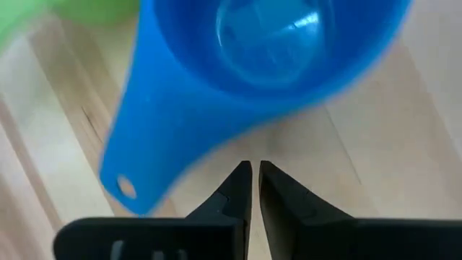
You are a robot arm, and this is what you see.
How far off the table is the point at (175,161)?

0.05 meters.

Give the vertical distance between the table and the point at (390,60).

0.00 meters.

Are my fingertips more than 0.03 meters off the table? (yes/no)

No.

